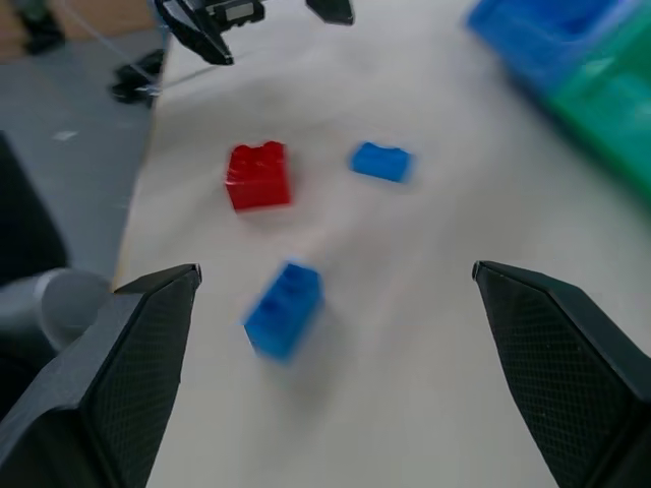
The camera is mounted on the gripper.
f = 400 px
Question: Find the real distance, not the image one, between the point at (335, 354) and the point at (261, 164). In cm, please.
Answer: 10.6 cm

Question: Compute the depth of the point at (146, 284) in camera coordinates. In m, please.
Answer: 0.079 m

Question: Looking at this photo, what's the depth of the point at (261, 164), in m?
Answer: 0.210 m

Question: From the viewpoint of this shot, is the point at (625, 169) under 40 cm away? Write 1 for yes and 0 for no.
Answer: 1

